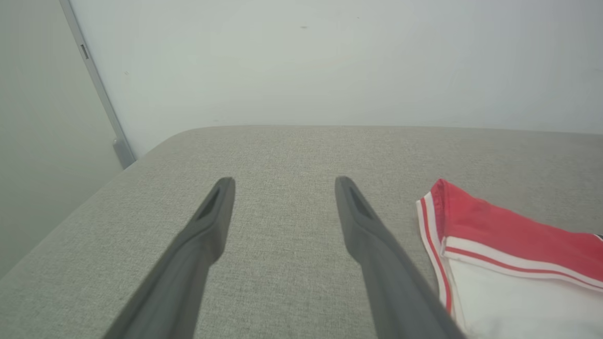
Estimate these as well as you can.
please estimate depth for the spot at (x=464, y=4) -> 510 mm.
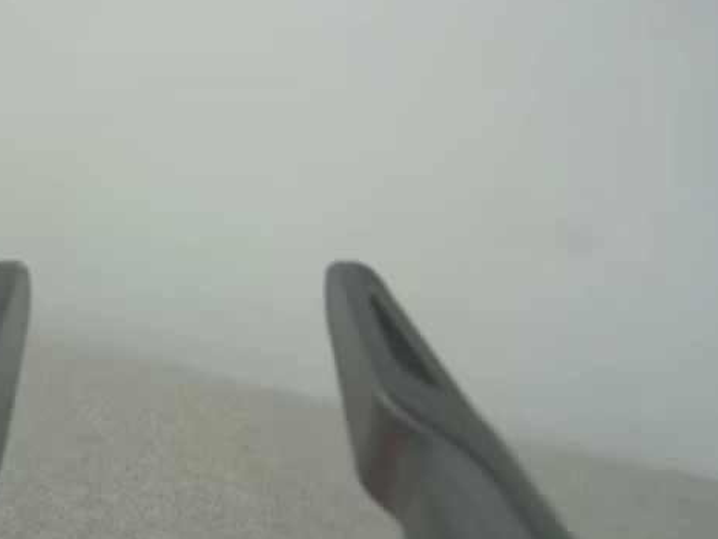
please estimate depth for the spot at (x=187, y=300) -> 653 mm.
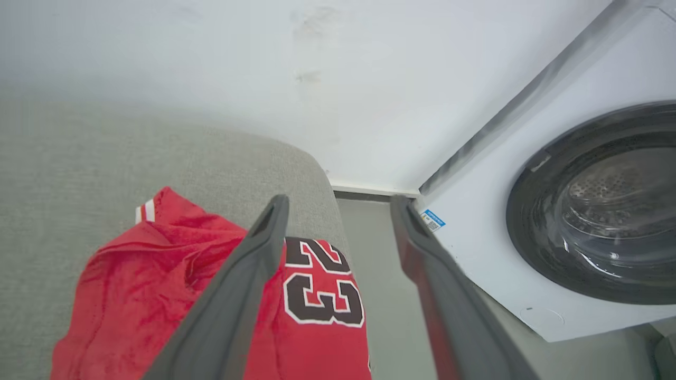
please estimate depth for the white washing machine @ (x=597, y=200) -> 552 mm.
